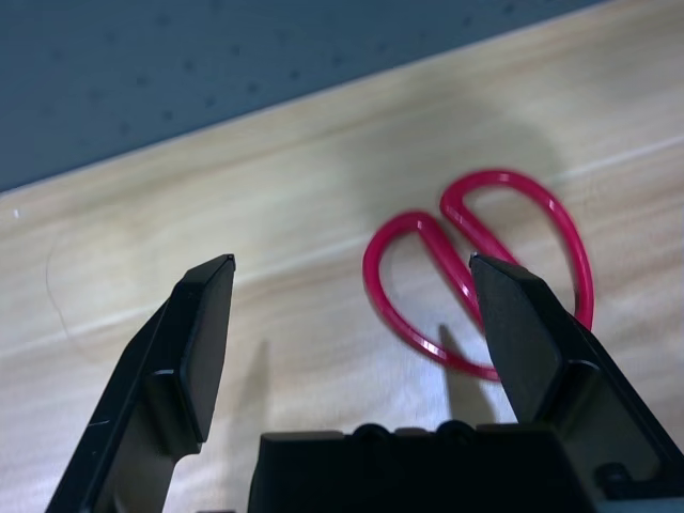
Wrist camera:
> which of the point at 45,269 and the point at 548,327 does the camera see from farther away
The point at 45,269
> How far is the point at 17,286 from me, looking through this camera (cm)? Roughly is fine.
About 22 cm
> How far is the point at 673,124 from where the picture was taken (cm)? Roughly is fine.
About 19 cm
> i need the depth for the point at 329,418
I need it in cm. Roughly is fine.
About 16 cm
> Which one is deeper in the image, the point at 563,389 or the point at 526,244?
The point at 526,244
